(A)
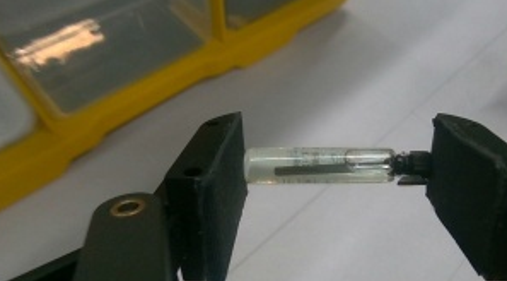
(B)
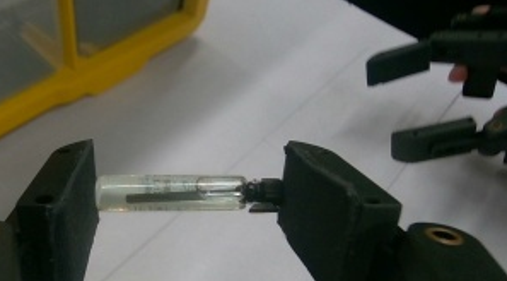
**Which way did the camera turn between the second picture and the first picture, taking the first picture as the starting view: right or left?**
right

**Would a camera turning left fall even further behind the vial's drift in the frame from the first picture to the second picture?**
no

